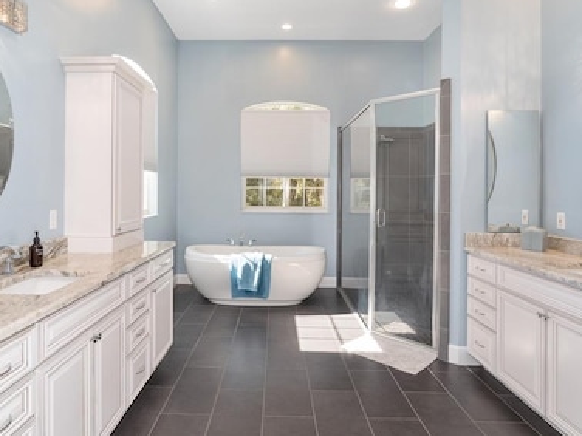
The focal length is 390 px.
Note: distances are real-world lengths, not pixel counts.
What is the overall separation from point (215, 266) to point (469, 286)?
8.13 feet

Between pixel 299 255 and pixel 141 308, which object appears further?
pixel 299 255

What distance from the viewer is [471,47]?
3.02 m

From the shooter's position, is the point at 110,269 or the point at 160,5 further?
the point at 160,5

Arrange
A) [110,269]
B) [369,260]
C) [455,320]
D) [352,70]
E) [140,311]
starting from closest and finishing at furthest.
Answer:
[110,269], [140,311], [455,320], [369,260], [352,70]

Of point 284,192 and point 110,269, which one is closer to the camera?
point 110,269

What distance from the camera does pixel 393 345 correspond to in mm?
3528

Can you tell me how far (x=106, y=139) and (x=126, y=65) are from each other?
0.53 m

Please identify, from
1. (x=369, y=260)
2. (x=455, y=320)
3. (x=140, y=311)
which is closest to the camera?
(x=140, y=311)

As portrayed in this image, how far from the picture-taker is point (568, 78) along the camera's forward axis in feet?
9.15

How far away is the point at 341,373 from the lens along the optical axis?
2.95m

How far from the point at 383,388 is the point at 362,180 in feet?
7.09

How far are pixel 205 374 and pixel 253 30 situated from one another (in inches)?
157

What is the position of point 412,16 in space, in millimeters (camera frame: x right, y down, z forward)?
(1390, -2341, 4457)

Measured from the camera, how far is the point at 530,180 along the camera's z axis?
3100 mm

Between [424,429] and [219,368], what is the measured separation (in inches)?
55.8

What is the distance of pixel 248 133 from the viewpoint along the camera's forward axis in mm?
5201

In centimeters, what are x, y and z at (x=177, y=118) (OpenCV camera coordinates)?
(-155, -136, 514)

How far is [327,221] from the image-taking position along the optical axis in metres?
5.30

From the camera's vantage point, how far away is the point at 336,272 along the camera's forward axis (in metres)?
5.33

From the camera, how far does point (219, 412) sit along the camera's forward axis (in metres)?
2.39

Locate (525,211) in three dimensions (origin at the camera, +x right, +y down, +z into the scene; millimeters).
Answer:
(1780, -65, 3102)

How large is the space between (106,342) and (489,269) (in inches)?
96.1
